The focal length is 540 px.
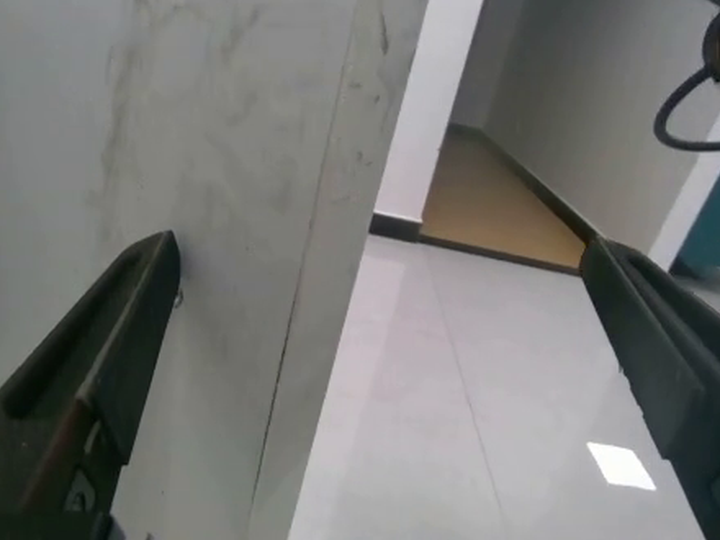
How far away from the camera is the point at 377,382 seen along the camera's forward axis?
121.8 cm

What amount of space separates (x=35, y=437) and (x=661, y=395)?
97mm

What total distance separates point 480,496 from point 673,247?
1507 mm

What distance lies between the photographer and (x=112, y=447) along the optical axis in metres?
0.085

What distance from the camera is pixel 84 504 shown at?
75 millimetres

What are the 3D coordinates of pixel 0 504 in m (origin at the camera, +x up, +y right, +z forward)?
(-0.027, -0.041, 0.060)

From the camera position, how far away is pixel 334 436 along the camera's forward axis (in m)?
1.030

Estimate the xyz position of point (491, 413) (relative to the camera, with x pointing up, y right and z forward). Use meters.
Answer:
(-0.329, 0.301, 1.232)

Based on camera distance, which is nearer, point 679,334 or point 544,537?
point 679,334

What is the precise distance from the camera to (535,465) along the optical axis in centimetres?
111.3

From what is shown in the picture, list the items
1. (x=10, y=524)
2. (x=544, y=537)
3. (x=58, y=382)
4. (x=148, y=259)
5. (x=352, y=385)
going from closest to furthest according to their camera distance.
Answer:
(x=10, y=524) → (x=58, y=382) → (x=148, y=259) → (x=544, y=537) → (x=352, y=385)

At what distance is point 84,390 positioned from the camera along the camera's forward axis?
0.078 m

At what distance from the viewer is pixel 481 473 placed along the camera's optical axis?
3.449ft

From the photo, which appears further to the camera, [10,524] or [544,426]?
[544,426]

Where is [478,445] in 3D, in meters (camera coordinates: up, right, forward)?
(-0.369, 0.248, 1.122)

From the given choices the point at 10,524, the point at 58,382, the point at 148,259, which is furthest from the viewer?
the point at 148,259

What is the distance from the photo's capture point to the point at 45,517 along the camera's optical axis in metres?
0.059

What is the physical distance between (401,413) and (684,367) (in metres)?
1.101

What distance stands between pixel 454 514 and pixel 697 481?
0.952 meters

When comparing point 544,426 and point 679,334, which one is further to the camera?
point 544,426

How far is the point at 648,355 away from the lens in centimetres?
9.7

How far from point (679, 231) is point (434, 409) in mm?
1394

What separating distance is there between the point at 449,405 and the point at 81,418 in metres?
1.200
